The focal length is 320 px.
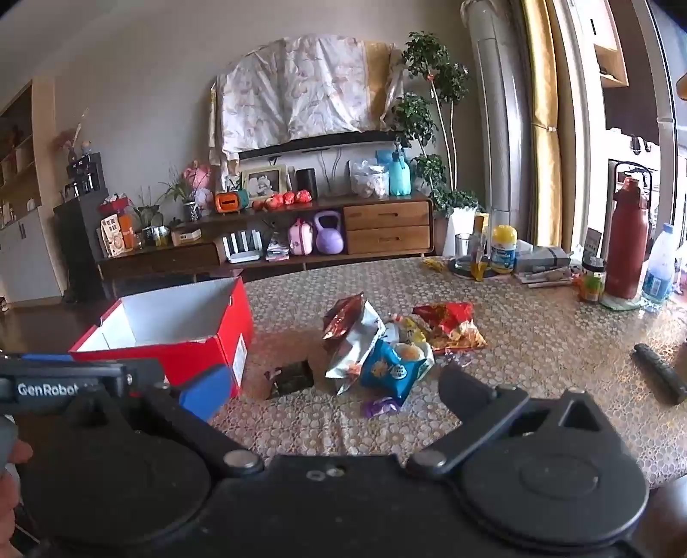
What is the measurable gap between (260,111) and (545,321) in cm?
204.2

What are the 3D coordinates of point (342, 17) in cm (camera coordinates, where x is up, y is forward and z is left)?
(183.0, 153.6, -3.7)

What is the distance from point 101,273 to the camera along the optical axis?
2123 mm

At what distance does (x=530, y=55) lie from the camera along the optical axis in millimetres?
1131

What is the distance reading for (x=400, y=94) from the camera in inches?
66.63

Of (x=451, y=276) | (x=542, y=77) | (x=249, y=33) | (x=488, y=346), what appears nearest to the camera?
(x=488, y=346)

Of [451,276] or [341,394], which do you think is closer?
[341,394]

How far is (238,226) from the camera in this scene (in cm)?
208.0

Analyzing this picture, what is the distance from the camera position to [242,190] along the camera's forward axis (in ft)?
6.50

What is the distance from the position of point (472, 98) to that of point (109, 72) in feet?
9.47

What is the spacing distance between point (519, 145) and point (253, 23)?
6.372 feet

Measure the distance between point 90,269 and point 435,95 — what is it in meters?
2.88

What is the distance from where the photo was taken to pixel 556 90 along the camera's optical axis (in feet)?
3.85

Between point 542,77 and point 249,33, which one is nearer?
point 542,77

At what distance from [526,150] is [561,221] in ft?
1.50

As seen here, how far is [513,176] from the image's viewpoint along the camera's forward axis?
5.135 ft

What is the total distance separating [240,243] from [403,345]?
190.8 cm

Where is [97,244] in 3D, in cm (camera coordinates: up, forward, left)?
(39.9, 208.0, 197.4)

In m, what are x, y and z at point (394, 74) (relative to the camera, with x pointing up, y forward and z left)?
(1.369, 1.639, -0.360)

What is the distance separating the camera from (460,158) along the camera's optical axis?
5.888 ft

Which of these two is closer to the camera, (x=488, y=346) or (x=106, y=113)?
(x=488, y=346)

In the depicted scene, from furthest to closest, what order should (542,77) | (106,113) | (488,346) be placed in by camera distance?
1. (106,113)
2. (542,77)
3. (488,346)

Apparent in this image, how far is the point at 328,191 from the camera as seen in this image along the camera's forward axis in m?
2.14
